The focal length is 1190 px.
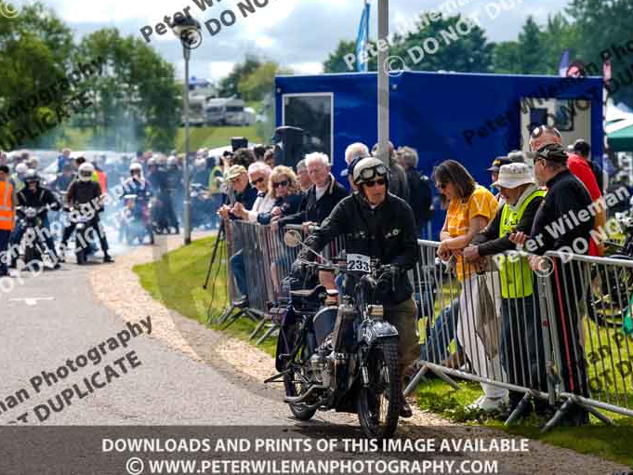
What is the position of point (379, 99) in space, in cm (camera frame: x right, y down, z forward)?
(55, -119, 1031)

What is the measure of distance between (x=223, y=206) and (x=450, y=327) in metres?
5.72

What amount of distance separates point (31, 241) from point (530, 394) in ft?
53.4

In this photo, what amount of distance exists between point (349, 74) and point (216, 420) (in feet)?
31.1

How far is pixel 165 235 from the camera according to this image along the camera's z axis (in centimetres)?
3126

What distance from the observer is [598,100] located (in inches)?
728

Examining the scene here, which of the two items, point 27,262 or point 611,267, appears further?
point 27,262

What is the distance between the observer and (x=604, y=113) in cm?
1886

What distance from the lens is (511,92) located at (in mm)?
17779

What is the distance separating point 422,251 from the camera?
31.7 feet

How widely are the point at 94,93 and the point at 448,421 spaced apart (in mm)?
69767

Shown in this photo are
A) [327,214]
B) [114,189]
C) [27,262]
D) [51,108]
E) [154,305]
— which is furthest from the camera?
[51,108]

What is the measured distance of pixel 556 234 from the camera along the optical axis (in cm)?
802

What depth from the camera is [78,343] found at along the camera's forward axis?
12.7m

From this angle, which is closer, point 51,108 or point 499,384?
point 499,384

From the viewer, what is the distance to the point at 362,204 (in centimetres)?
825

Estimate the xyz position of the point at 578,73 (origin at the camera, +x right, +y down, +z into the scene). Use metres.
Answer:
(5.08, -3.17, 23.06)

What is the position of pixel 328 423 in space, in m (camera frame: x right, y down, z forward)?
(0.09, 1.32, 8.42)

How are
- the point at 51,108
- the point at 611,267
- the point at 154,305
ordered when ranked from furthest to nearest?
the point at 51,108
the point at 154,305
the point at 611,267

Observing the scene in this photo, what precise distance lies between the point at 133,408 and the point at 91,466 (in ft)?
6.50

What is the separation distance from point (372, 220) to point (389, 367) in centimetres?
121

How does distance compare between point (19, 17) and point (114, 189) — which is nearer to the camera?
point (114, 189)

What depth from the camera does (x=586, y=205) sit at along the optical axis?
26.4 feet
